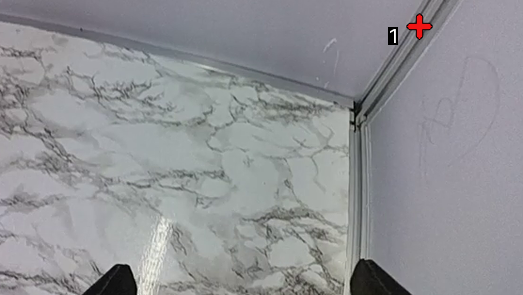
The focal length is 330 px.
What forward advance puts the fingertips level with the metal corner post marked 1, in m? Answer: around 0.353m
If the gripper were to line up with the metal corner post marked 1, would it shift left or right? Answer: right
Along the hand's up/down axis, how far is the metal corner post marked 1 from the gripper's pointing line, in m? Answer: 0.028m up
